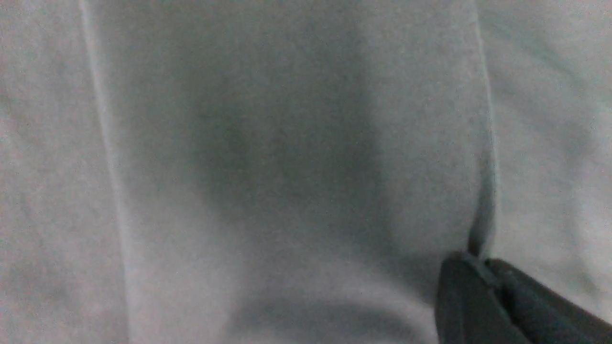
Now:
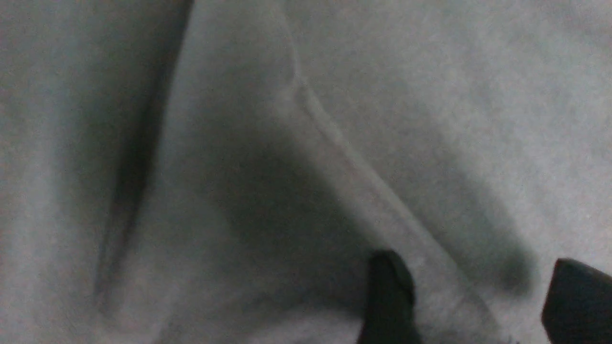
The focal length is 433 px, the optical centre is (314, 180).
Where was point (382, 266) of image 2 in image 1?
on the gripper
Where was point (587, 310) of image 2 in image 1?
on the gripper
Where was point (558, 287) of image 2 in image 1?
on the gripper
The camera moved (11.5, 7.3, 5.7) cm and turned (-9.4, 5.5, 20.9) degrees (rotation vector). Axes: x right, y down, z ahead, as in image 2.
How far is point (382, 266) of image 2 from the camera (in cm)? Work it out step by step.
In image 1: it moves with the camera, so can't triangulate
Depth by eye ≈ 10.4 cm
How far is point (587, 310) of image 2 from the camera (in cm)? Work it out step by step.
In image 1: it moves with the camera, so can't triangulate
Depth by eye ≈ 9.4 cm
